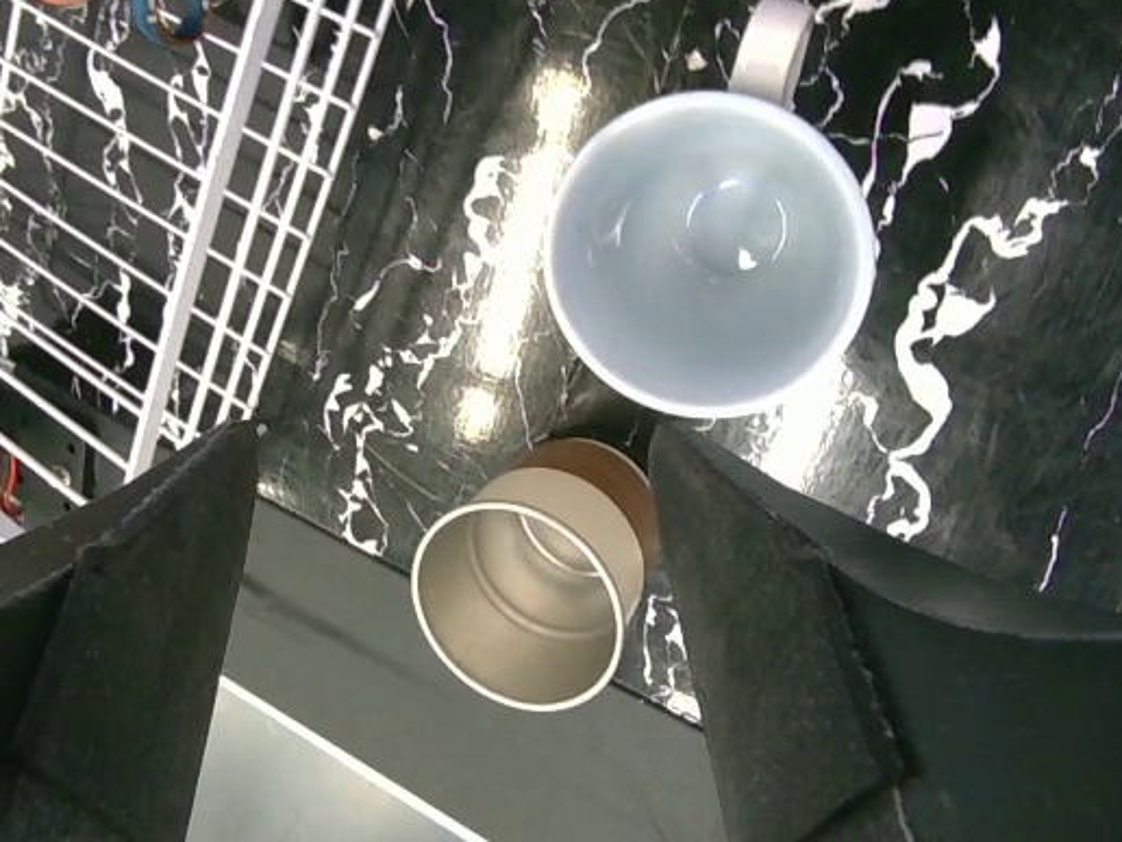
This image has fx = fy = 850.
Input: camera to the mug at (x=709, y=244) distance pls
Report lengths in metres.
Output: 0.294 m
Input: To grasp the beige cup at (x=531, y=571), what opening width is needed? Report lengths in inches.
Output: 2.9 in
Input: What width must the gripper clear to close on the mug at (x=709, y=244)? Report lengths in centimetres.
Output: 8.5 cm
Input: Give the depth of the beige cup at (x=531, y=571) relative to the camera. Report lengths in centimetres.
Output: 35.7 cm
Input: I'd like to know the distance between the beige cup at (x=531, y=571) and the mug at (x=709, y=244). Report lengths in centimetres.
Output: 15.5 cm
